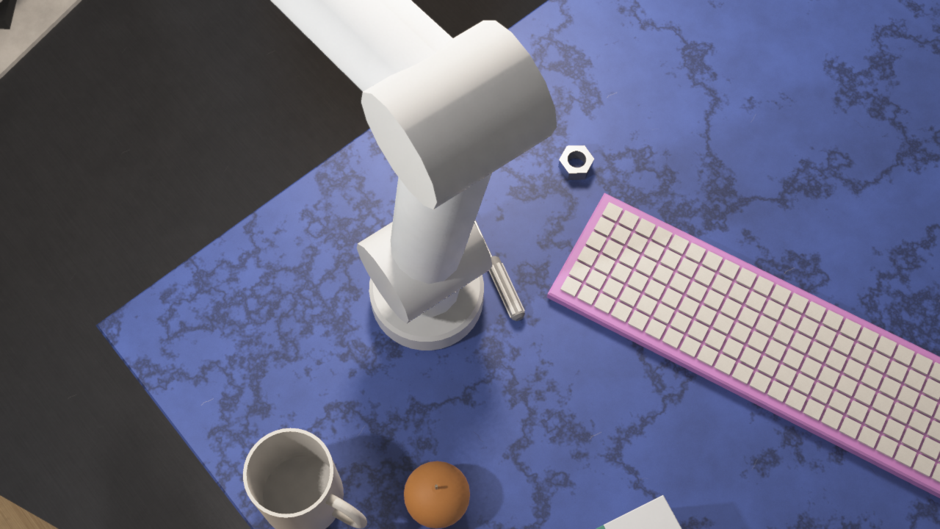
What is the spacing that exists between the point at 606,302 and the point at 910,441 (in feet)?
1.05

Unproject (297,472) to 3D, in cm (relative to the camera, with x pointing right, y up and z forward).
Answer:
(-16.6, -20.0, 116.0)

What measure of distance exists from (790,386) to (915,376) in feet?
0.41

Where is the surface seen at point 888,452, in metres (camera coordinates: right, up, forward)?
(0.403, -0.181, 1.159)

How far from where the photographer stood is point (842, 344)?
47.26 inches

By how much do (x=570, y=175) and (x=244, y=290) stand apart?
1.185 ft

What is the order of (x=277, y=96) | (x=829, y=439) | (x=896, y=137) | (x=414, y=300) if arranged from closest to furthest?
(x=414, y=300) → (x=829, y=439) → (x=896, y=137) → (x=277, y=96)

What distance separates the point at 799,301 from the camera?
1.22 meters

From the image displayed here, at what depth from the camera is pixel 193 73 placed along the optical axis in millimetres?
2231

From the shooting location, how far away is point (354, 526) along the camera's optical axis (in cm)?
111.1

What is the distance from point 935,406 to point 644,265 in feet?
1.03

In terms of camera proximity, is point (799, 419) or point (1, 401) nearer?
point (799, 419)

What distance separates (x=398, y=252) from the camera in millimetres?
1047

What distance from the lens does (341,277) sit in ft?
4.07

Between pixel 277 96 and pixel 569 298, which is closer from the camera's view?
pixel 569 298

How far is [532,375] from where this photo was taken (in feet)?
3.95

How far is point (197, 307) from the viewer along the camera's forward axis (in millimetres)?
1228
